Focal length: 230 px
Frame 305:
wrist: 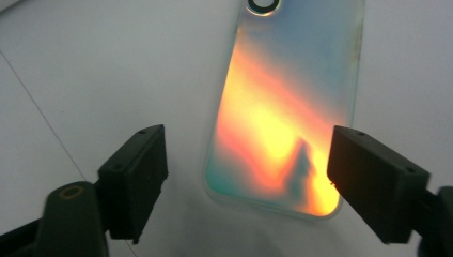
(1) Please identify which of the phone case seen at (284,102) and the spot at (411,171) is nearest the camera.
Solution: the spot at (411,171)
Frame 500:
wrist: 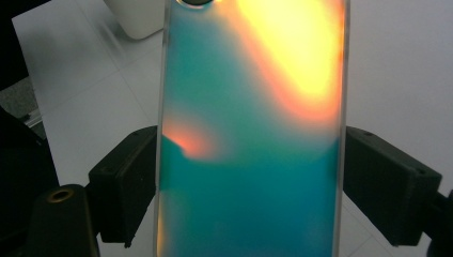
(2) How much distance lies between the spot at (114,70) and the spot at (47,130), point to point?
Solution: ~104 mm
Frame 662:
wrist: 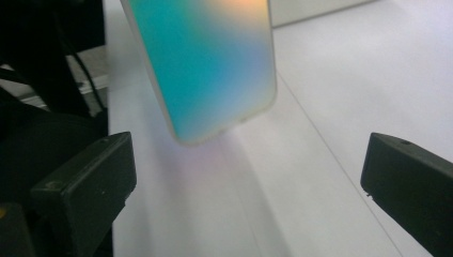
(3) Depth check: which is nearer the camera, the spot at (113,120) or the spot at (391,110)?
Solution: the spot at (391,110)
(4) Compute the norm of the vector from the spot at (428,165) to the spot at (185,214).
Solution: ~171 mm
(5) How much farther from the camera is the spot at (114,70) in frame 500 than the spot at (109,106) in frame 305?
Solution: 159 mm
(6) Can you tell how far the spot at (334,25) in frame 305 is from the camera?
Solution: ~148 mm
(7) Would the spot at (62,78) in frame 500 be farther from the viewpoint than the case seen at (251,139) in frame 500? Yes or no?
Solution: yes
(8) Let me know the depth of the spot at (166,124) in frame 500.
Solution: ~81 mm
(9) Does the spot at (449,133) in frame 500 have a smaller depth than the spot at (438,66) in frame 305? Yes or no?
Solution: no
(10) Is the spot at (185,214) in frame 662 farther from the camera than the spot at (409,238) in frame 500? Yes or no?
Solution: yes
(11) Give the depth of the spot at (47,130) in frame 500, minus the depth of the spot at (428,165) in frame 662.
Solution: 203 mm
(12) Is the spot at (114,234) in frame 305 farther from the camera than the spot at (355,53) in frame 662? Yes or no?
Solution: no
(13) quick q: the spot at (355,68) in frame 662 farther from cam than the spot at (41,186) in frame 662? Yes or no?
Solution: yes
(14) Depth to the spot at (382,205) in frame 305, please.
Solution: ~69 mm
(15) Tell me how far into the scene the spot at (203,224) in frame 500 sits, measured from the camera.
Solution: ~80 mm
